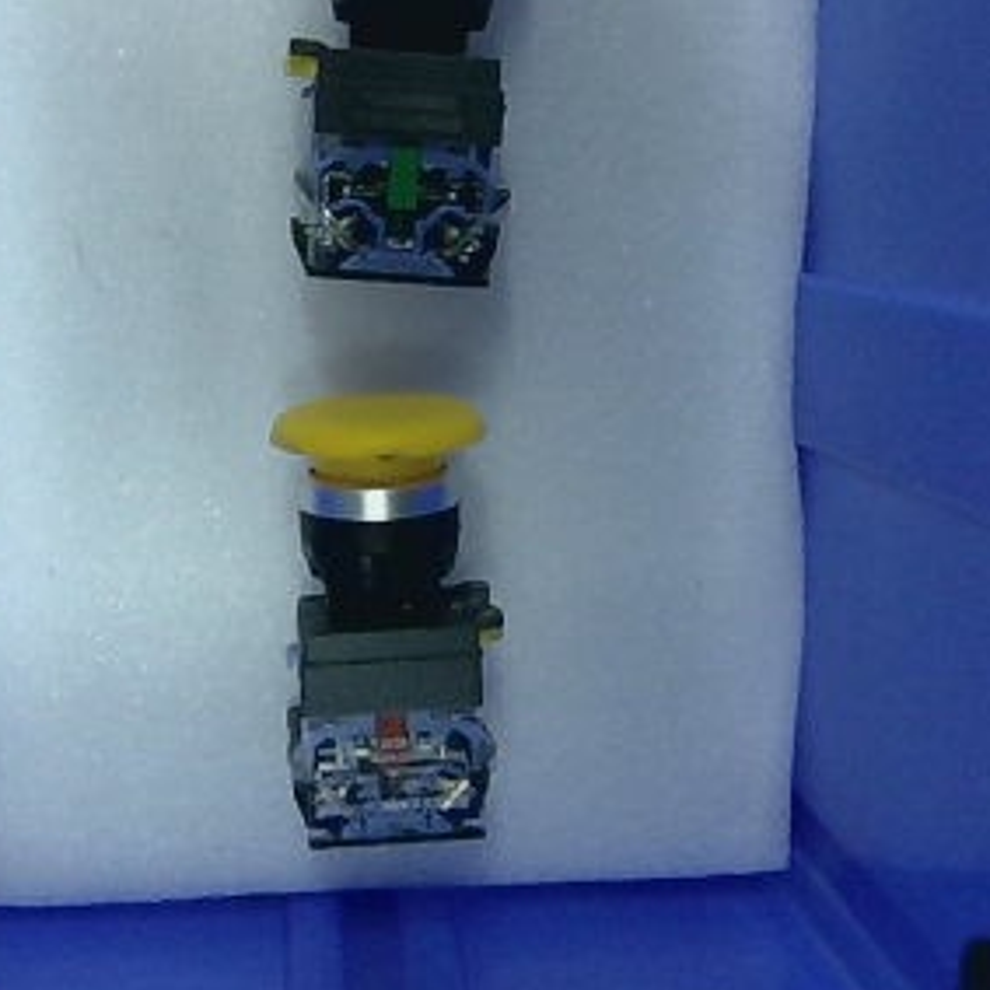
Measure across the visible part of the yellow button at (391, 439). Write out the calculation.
Actual size ~ 3.7 cm
Endpoints: (271, 439), (481, 439)
Size in the image = 481 - 271 = 210 px
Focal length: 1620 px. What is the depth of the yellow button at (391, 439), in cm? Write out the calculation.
Depth = focal length * actual size / size in the image = 1620 * 3.7 / 210 = 28.5 cm
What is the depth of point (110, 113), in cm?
30.2
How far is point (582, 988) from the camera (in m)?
0.290
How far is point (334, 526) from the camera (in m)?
0.285
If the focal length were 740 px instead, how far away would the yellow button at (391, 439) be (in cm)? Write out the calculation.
Depth = focal length * actual size / size in the image = 740 * 3.7 / 210 = 13.0 cm
